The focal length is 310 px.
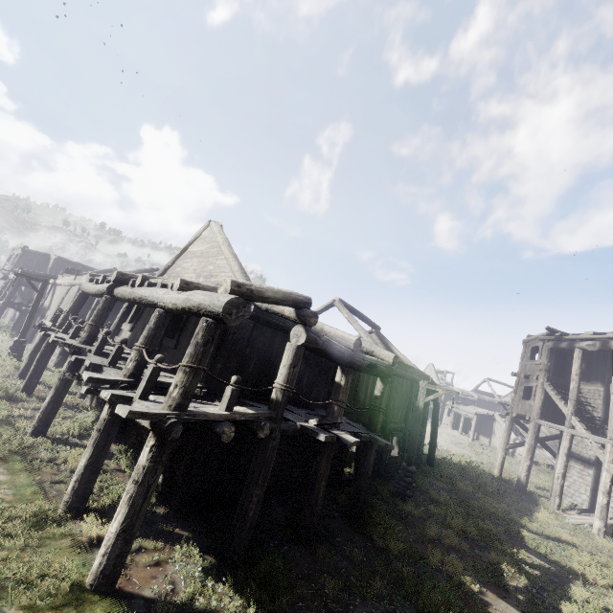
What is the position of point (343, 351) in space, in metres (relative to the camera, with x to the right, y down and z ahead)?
(1.03, 1.25, 8.59)

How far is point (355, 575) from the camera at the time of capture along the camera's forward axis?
680 cm

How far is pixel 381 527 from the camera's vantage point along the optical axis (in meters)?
8.84

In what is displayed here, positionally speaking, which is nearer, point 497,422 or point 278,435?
point 278,435

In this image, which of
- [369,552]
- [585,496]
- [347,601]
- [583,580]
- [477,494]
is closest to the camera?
[347,601]

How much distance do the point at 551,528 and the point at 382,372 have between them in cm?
1206

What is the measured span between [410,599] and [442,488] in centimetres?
1013

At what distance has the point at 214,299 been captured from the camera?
6.00 m

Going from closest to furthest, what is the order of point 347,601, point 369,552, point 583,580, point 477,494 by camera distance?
1. point 347,601
2. point 369,552
3. point 583,580
4. point 477,494

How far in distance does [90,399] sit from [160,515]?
8.80 metres

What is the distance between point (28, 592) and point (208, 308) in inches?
183

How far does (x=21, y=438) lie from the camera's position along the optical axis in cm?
900

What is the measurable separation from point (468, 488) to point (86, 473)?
56.5 feet

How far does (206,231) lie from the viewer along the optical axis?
43.2ft

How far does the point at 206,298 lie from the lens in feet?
20.2

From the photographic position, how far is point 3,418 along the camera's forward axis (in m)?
9.77

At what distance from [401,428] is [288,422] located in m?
11.4

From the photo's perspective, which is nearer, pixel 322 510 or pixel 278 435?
pixel 278 435

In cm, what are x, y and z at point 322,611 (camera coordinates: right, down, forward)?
(28, 548, 551)

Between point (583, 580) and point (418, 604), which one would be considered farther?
point (583, 580)

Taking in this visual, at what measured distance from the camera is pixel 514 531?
11.9 m

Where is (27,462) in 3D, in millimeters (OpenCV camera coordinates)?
(-7106, 3961, 7801)

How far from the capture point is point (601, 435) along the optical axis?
16438mm
